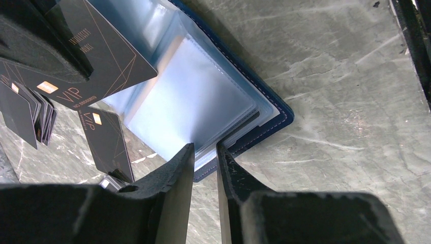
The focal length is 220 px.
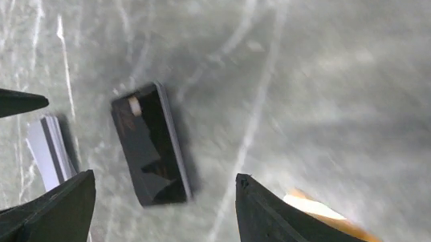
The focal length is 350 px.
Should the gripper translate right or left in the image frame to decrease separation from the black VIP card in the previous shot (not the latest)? left
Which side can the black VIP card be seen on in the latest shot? left
